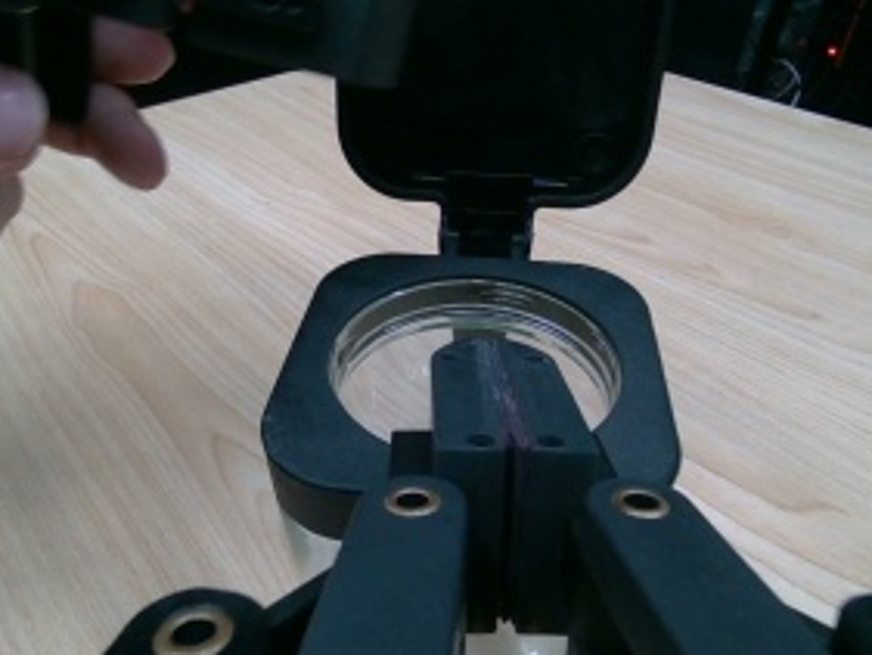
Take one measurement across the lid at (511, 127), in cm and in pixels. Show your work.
Physical size ~ 7.1 cm
Edges: (339, 127), (653, 127)
Apparent size = 653 - 339 = 314 px
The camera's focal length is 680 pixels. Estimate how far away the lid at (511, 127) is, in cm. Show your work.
Distance from the camera = focal length * physical size / apparent size = 680 * 7.1 / 314 = 15.4 cm
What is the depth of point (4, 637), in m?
0.175
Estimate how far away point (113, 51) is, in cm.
15.2
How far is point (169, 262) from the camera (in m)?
0.316
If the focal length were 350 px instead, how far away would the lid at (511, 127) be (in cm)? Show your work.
Distance from the camera = focal length * physical size / apparent size = 350 * 7.1 / 314 = 7.9 cm
